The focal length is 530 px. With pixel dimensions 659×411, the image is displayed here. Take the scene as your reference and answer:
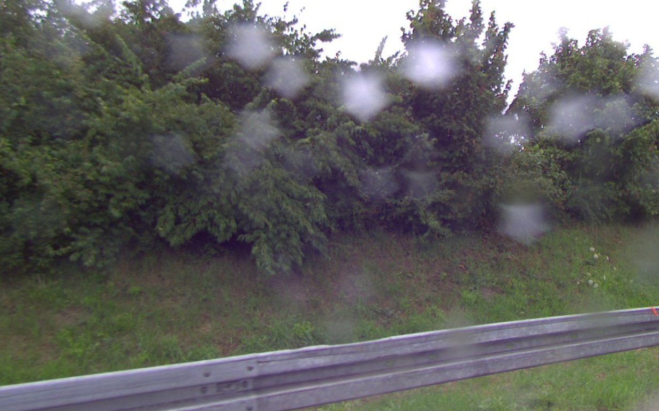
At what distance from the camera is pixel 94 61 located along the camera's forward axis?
6.69 m

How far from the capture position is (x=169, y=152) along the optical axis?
21.7 ft

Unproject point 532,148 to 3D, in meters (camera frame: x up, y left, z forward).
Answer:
(1.08, -4.04, 10.22)

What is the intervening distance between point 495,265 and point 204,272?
4.65 m

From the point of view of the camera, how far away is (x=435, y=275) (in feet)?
25.6

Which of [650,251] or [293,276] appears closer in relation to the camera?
[293,276]

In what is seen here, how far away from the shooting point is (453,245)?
8.71 metres

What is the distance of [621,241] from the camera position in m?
10.5

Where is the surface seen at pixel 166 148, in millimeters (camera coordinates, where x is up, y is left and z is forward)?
(657, 1947, 6526)

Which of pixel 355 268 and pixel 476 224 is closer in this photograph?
pixel 355 268

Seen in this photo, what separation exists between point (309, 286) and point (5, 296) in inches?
129

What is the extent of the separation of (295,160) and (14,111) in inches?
125

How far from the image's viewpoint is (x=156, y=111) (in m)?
5.97

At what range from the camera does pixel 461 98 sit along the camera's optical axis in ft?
26.7

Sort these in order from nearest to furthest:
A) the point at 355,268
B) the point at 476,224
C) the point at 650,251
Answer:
the point at 355,268, the point at 476,224, the point at 650,251

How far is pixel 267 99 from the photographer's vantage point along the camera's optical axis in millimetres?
6698

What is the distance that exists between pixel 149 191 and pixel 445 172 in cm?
435

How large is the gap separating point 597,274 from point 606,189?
2.51 meters

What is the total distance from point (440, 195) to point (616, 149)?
14.4ft

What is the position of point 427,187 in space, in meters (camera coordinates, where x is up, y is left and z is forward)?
(0.28, -1.61, 8.55)

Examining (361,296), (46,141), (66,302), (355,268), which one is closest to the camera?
(66,302)

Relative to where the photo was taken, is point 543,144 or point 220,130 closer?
point 220,130

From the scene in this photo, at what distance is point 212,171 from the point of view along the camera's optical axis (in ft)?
22.4
